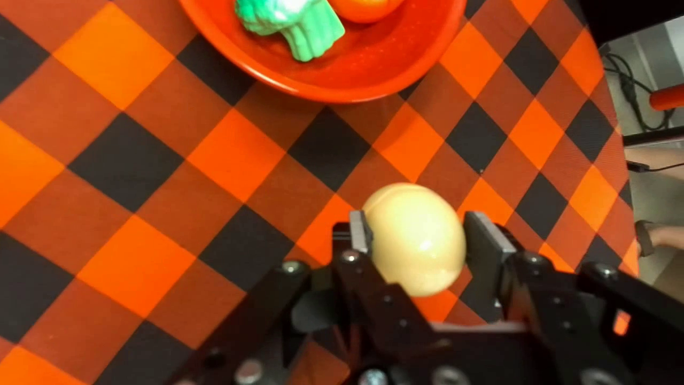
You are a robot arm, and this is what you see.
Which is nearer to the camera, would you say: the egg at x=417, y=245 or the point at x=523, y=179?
egg at x=417, y=245
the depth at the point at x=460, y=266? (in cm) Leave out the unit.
15.8
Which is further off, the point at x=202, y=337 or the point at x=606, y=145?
point at x=606, y=145
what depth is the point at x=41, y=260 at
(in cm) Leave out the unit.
19.5
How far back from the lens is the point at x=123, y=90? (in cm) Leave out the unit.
20.8
